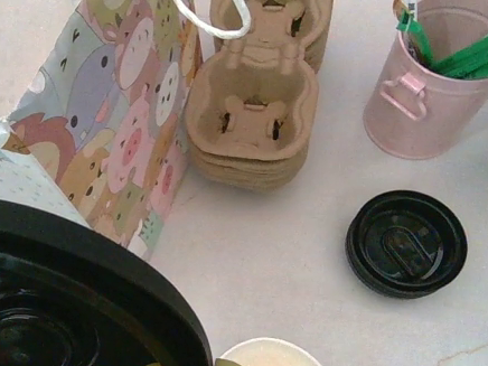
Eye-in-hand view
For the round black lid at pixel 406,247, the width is 0.087m.
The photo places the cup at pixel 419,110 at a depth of 0.366m.
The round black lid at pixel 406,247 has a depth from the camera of 0.374m.
